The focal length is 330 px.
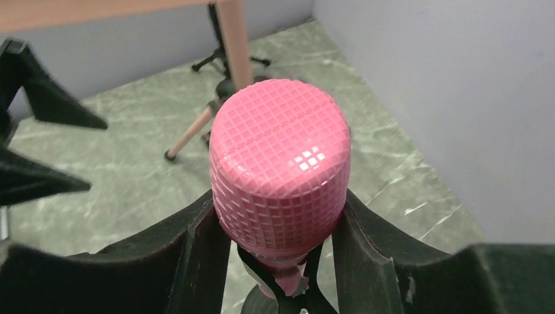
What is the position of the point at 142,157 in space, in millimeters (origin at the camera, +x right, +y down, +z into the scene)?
(-251, 1, 630)

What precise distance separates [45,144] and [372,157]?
0.626 meters

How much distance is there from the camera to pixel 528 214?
43.8 centimetres

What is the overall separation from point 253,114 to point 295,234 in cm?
3.6

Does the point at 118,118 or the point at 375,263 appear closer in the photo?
the point at 375,263

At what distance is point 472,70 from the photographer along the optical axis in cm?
43.6

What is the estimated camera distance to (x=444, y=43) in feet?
1.527

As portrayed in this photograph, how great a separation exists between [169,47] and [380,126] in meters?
0.473

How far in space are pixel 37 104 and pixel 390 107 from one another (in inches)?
22.28

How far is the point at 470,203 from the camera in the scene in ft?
1.766

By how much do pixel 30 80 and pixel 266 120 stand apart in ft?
1.261

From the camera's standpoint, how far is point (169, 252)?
0.236 feet

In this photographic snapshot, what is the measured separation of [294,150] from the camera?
83 mm

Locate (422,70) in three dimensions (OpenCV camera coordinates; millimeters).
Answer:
(240, -143, 527)

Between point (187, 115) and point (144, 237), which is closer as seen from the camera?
point (144, 237)

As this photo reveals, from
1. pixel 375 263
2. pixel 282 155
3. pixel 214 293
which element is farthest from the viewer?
pixel 214 293

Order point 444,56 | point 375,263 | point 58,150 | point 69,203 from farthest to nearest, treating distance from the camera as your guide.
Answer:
point 58,150 → point 69,203 → point 444,56 → point 375,263

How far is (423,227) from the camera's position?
54.0cm

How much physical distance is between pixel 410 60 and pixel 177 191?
465mm

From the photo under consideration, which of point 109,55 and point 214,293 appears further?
point 109,55

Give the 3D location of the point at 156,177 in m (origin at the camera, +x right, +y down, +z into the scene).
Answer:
(-0.217, 0.037, 0.608)

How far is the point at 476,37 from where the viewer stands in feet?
1.353

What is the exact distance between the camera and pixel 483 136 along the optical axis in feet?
1.509
